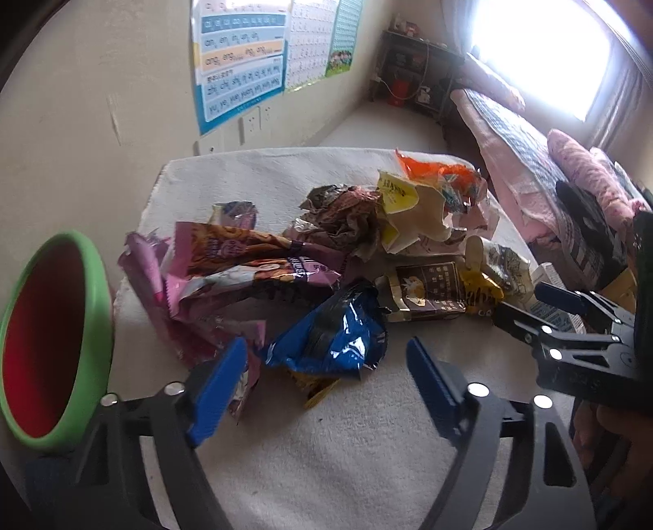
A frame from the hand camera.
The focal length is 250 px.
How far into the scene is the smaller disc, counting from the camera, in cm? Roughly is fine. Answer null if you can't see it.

null

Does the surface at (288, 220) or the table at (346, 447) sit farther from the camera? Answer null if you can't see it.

The surface at (288, 220) is further away.

